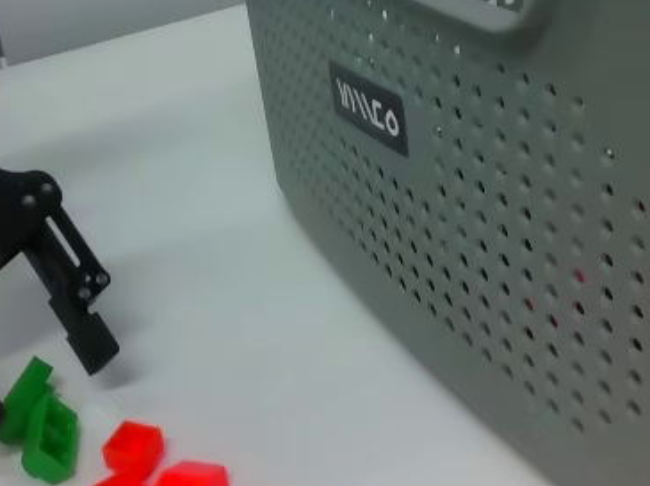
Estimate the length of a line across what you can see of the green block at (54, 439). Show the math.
True span ~ 2.0 cm
Edge pixels: (25, 435), (78, 443)
Span in the image = sqrt((78 - 25)**2 + (443 - 435)**2) = 54 px
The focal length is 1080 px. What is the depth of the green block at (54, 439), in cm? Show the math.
Distance = focal length * true span / span in the image = 1080 * 2.0 / 54 = 40.0 cm
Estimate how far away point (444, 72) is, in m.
0.309
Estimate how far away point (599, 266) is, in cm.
27.4
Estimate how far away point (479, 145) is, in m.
0.306
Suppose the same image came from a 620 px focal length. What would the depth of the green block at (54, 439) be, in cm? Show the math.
Distance = focal length * true span / span in the image = 620 * 2.0 / 54 = 23.0 cm
